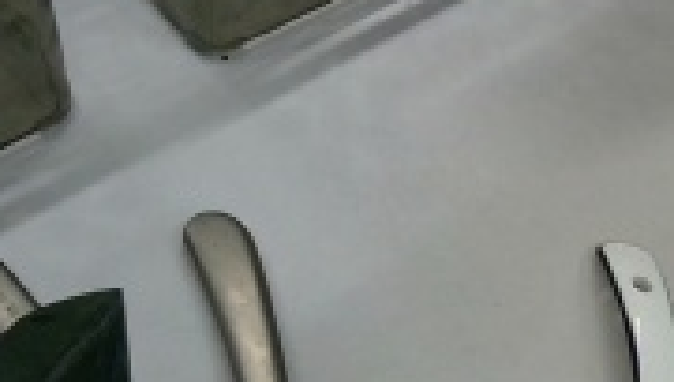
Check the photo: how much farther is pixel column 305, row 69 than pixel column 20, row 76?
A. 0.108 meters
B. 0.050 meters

B

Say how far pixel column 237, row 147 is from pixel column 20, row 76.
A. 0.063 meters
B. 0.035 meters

A

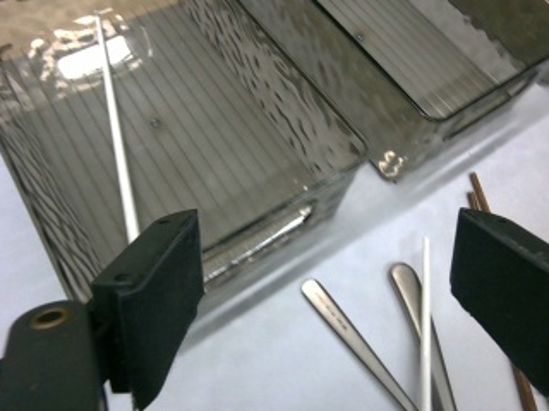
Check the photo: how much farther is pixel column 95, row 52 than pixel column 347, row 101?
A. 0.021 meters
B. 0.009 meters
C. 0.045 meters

C

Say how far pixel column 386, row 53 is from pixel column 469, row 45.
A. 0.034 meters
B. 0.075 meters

B

